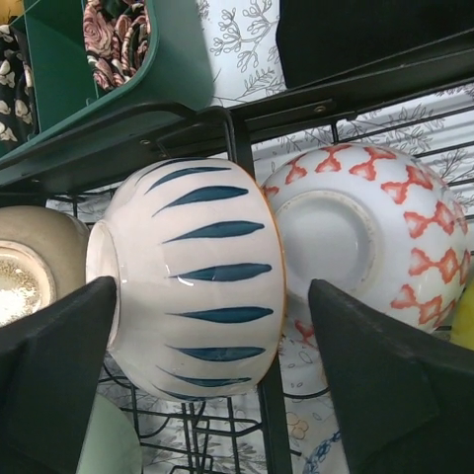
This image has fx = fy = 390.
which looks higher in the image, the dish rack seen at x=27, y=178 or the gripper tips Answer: The dish rack seen at x=27, y=178
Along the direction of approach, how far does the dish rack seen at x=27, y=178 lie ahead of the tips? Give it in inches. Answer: About 4.2 in
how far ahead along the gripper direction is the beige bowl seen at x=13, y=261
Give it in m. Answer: About 0.040 m
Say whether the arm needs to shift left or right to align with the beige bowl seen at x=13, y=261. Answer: Left
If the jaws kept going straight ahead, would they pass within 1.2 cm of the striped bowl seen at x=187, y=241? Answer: No
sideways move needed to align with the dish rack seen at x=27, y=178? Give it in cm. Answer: Left 12.0 cm
